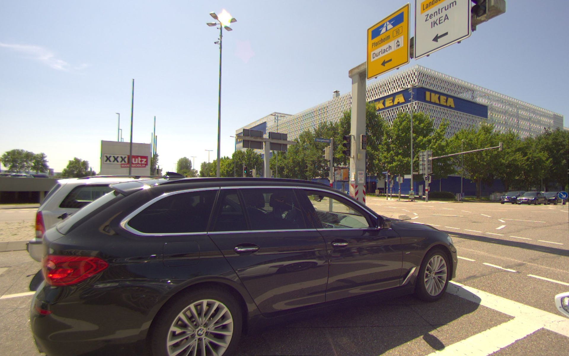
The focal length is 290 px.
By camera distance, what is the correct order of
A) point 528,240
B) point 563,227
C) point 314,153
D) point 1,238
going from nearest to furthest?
point 1,238
point 528,240
point 563,227
point 314,153

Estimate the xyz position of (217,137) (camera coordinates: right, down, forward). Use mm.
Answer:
(-5514, -3275, 23234)

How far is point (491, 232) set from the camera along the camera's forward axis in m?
8.86

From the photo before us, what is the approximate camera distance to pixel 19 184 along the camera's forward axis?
27713 millimetres

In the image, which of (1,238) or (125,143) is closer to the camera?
(1,238)

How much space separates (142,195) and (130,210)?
0.45ft

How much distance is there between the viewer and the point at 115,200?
2127 millimetres

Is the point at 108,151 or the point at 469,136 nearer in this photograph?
the point at 108,151

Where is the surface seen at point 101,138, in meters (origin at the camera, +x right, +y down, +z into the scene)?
(-20.44, -4.42, 32.18)

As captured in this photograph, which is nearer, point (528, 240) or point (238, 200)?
point (238, 200)

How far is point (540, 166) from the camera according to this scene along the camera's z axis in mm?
56035

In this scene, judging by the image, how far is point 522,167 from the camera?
196 feet

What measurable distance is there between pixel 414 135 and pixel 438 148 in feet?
31.0

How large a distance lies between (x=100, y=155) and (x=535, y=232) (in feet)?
120

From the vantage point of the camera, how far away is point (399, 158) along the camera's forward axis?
5026 cm

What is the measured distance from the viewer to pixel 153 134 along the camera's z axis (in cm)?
5190

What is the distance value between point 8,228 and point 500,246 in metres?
12.2

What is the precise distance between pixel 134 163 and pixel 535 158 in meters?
68.1

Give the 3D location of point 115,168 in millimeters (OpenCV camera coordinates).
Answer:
(-19232, -1213, 32716)

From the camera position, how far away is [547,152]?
6661 cm

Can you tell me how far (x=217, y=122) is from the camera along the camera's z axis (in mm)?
23236

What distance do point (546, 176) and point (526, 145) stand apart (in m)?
15.8

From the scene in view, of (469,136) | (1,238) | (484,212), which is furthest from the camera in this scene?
(469,136)
